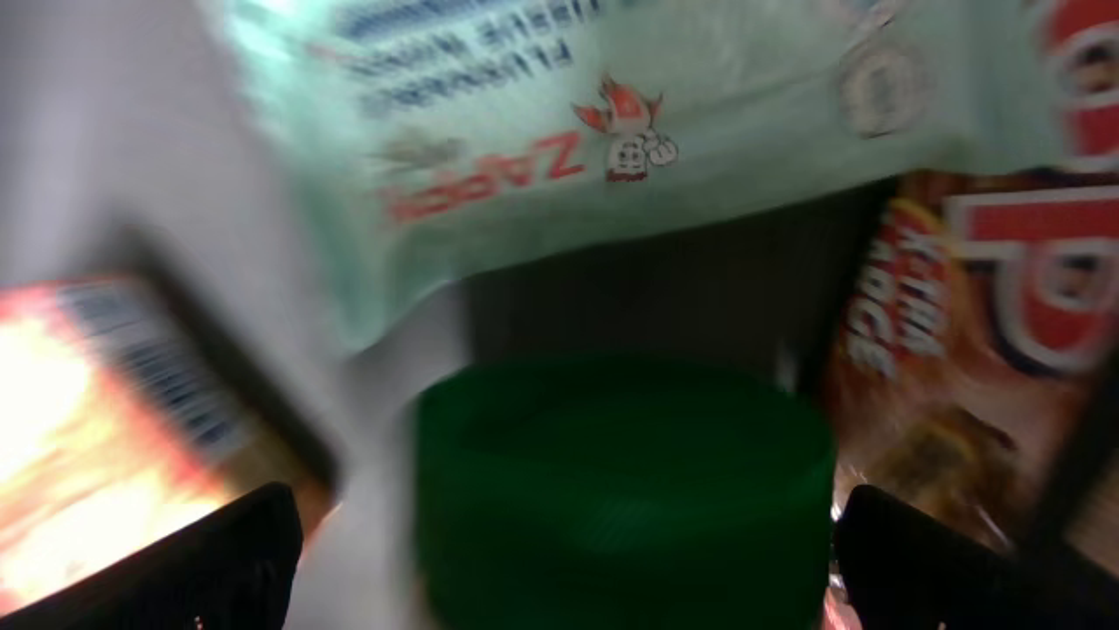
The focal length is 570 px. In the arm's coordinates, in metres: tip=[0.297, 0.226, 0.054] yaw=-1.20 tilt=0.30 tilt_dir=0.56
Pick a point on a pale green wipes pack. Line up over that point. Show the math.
Pale green wipes pack: pixel (502, 132)
Spot straight below the gripper: (568, 439)
Offset right in the picture ≈ -0.009 m
Offset up in the picture ≈ 0.062 m
Picture right, in the arm's axes = (cos(yaw), sin(yaw)) = (cos(-1.20), sin(-1.20)) = (0.362, -0.932)
Picture up, in the arm's axes = (-sin(yaw), cos(yaw)) = (0.932, 0.362)
Move = offset right × picture right + offset up × picture up = -0.009 × (0.362, -0.932) + 0.062 × (0.932, 0.362) = (0.055, 0.031) m
New position = tip + move = (0.297, 0.226) + (0.055, 0.031) = (0.352, 0.257) m
Distance to move = √(0.055² + 0.031²) = 0.063 m
Already lined up (within 0.02 m)? 0.063 ≥ 0.02, so no
